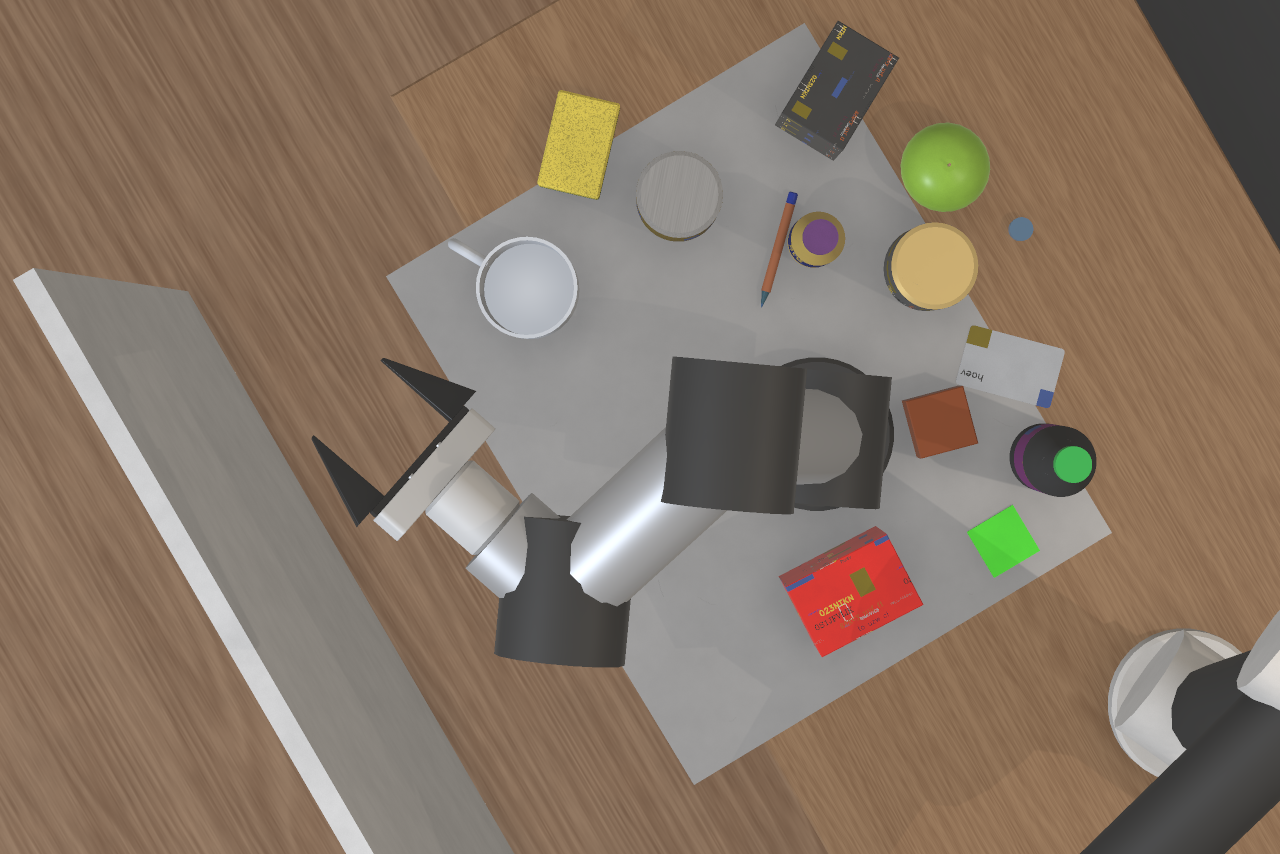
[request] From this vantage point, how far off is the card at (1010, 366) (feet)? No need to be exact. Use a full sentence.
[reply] The depth of the card at (1010, 366) is 11 ft.
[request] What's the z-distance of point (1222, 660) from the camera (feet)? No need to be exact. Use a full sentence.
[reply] Judging by eye, point (1222, 660) is 10 ft from the camera.
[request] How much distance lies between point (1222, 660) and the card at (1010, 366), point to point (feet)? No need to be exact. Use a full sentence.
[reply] The distance from point (1222, 660) to the card at (1010, 366) is 1 ft.
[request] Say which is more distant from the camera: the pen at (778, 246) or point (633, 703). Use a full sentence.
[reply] Depth comparison of the pen at (778, 246) and point (633, 703): the farther is point (633, 703).
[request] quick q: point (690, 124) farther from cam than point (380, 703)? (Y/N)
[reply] N
